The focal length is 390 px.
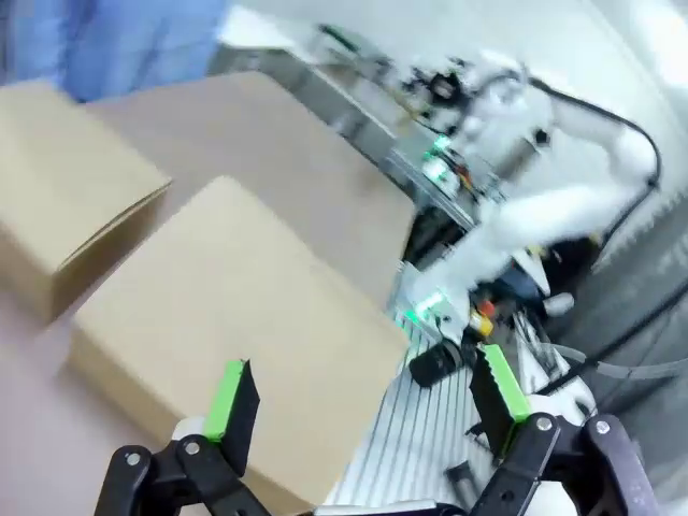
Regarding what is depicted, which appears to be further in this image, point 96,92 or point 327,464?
point 96,92

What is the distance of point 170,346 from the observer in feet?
0.911

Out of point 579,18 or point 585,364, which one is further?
point 579,18

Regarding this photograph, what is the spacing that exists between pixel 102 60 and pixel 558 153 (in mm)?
3375

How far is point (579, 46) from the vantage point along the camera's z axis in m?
2.778

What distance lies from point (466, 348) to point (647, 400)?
6.931 ft

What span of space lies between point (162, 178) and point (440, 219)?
83.38 inches

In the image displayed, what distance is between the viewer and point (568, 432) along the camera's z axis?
0.090 metres

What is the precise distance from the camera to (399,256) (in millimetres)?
824

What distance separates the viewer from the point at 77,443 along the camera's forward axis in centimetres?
24.9

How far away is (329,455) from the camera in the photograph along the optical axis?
0.309 m

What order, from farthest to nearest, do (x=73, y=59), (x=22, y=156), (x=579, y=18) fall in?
(x=579, y=18) > (x=73, y=59) > (x=22, y=156)

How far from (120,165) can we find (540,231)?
32.48 inches

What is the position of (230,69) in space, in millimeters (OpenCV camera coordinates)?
(-551, -945, 1681)

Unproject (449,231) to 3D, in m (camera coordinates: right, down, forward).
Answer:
(0.655, -0.199, 2.349)

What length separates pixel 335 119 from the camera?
2237 mm

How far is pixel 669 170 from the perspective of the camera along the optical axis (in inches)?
119.85

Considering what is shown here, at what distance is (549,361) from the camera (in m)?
1.121

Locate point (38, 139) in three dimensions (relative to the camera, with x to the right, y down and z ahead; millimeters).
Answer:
(-305, -125, 289)

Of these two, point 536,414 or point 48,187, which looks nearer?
point 536,414

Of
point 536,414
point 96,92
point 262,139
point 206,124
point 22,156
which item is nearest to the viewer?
point 536,414

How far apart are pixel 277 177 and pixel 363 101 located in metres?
1.683

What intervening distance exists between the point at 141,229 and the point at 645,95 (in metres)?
4.404
